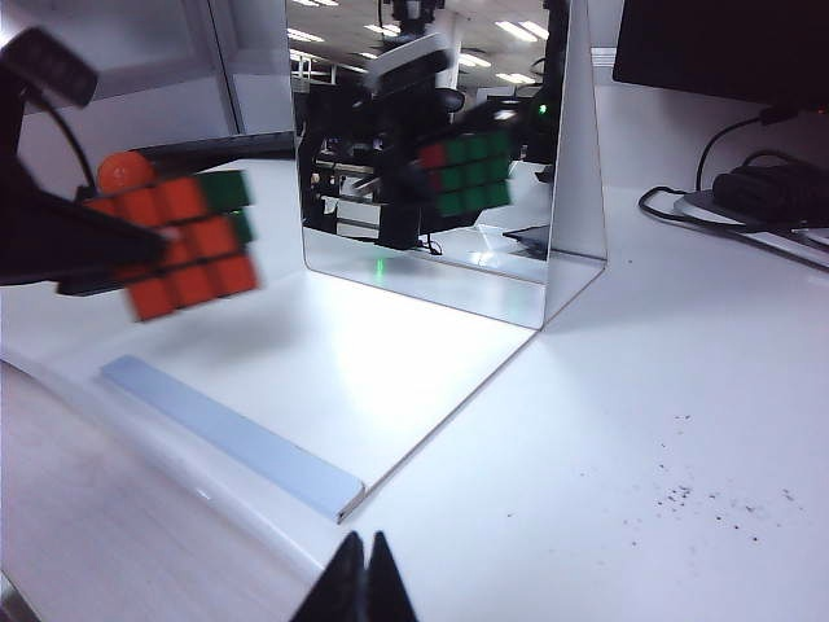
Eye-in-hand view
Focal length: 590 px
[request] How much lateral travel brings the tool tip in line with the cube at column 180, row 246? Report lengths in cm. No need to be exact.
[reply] 11 centimeters to the left
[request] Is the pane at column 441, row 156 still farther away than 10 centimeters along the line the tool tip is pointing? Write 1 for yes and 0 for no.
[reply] 1
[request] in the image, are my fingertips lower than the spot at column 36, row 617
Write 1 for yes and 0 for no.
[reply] 0
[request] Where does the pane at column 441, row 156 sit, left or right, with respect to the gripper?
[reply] right
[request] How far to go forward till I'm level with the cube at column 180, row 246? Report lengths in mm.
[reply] about 186 millimeters
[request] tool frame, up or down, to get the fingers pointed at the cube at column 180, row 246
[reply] down
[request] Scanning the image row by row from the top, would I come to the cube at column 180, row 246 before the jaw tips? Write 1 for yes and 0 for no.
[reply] 1
